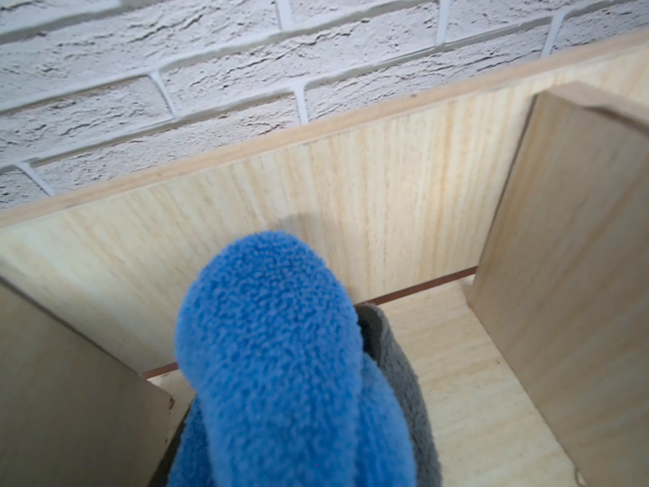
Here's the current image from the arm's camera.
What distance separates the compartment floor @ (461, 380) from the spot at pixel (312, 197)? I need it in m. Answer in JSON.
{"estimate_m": 0.112}
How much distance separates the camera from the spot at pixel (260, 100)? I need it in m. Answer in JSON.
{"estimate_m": 0.307}
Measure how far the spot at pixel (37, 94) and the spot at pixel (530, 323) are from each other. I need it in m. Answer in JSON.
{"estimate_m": 0.422}
